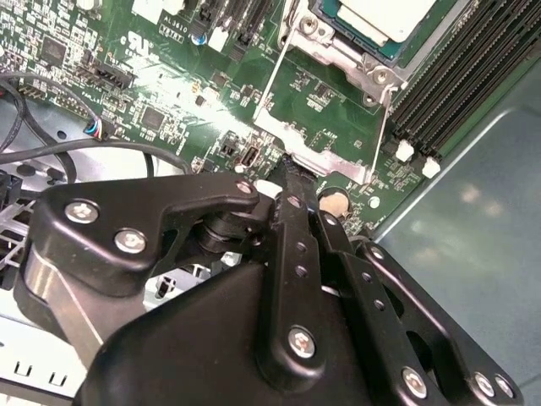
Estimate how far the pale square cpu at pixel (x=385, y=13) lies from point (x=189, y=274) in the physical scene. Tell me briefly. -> Just about 16 cm.
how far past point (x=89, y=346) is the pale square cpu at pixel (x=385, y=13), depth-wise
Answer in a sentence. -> I'd say 10 cm.
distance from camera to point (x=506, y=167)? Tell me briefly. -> Estimated at 17 cm.
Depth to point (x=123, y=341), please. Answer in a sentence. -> It's roughly 5 cm from the lens.
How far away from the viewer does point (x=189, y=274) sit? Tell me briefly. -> 16 cm or so.
